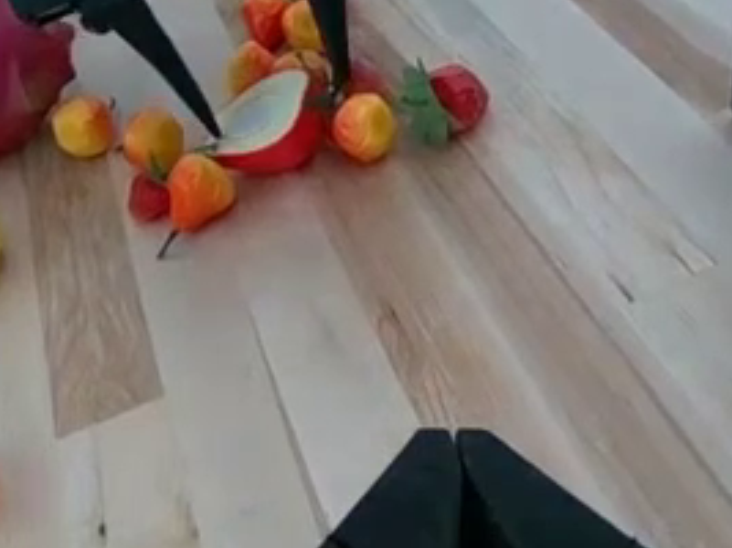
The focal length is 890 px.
Now determine: point (368, 179) or point (86, 417), which is farther from the camera?
Answer:
point (368, 179)
How distant is point (86, 417) from point (1, 256)?
Answer:
12.7 centimetres
Between point (368, 179) and point (453, 217), how far is it?
Answer:
5.1 centimetres
How far does the camera sit from point (113, 316)?
Answer:
39.4 centimetres
Find the depth of point (453, 217).
Answer:
39.1 centimetres
How far from point (557, 110) is point (472, 135)?
Answer:
4.2 centimetres
